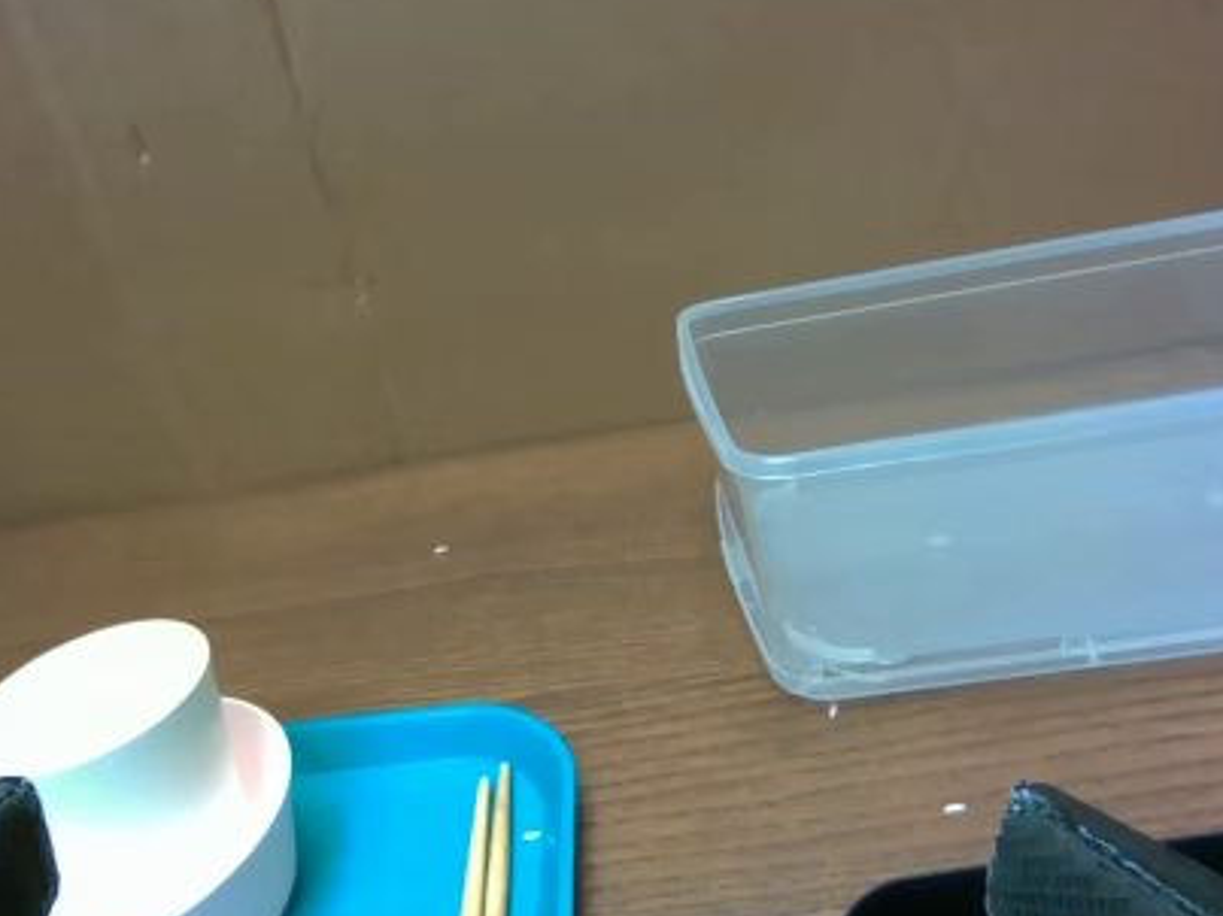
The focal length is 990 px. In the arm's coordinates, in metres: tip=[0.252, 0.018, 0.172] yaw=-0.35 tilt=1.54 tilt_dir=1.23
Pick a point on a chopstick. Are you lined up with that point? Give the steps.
Chopstick: pixel (487, 865)
Where the gripper would land if lowered vertically: below the image
Gap right in the image ≈ -0.048 m
Gap up in the image ≈ 0.164 m
Image right, in the arm's axes = (cos(yaw), sin(yaw)) = (cos(-0.35), sin(-0.35)) = (0.939, -0.343)
Image up, in the arm's axes = (-sin(yaw), cos(yaw)) = (0.343, 0.939)
Move = gap right × image right + gap up × image up = -0.048 × (0.939, -0.343) + 0.164 × (0.343, 0.939) = (0.011, 0.170) m
Goal = tip + move = (0.252, 0.018) + (0.011, 0.170) = (0.263, 0.188) m
Length of the move = √(0.011² + 0.170²) = 0.170 m
Lined up (within 0.02 m)? 0.170 ≥ 0.02, so no
